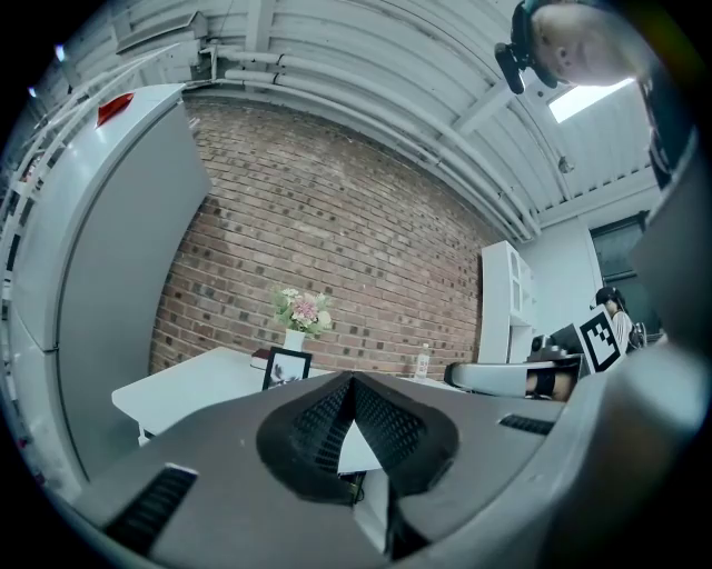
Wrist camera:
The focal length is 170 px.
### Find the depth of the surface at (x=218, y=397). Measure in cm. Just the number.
28.8

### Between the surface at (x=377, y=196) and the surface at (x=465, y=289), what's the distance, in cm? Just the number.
104.9

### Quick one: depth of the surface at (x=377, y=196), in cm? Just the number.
111.0

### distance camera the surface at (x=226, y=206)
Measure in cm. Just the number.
73.7

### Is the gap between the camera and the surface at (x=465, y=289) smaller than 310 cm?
Yes

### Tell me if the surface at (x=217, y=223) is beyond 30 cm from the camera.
Yes

